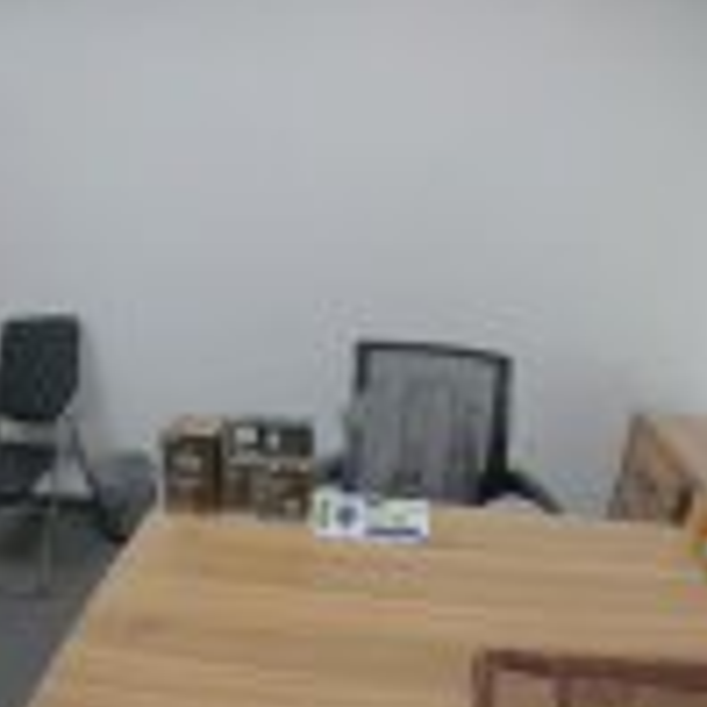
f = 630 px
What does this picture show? It shows a somewhat blurry view of an office desk with a few items on it and furniture around it against a bare wall.
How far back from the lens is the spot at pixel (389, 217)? 202 cm
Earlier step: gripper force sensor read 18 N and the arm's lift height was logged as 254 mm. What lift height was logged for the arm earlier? 254 mm
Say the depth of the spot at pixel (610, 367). 209 cm
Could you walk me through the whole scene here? This looks like an office with a light wood desk in front of a plain pale wall. Some boxes and a small white card with green and blue markings sit near the desk's far edge, and a mesh-backed chair stands behind it. There is another chair and a bin to the left, a wooden cabinet to the right, and part of a reddish-brown framed object at the bottom right.
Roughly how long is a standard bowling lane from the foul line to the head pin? About 18 meters (60 feet)
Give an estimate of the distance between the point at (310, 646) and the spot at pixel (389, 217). 156 cm
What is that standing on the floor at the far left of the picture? It's a dark chair with metal legs.
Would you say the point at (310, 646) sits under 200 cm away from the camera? Yes
